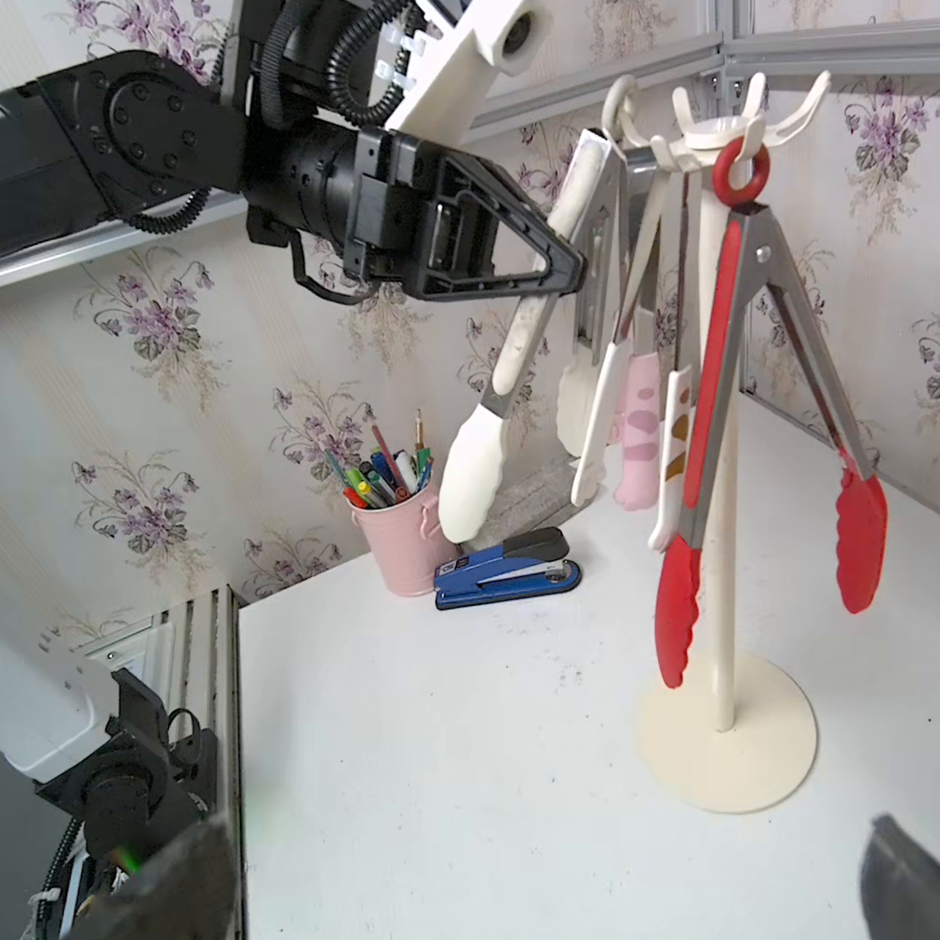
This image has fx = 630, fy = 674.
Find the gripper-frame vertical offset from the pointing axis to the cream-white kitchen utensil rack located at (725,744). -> down: 29.0 centimetres
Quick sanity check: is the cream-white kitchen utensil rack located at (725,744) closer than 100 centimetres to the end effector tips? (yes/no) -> yes
